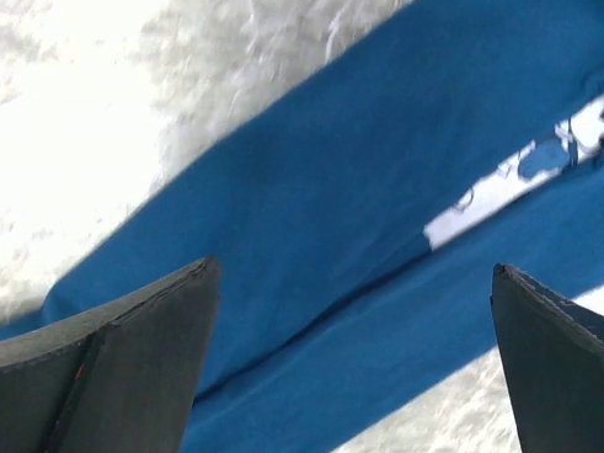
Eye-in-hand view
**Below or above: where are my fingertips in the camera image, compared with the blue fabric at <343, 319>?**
above

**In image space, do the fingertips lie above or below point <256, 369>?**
above

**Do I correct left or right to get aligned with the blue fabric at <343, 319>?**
left

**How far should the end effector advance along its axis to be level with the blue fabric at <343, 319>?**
roughly 1.8 in

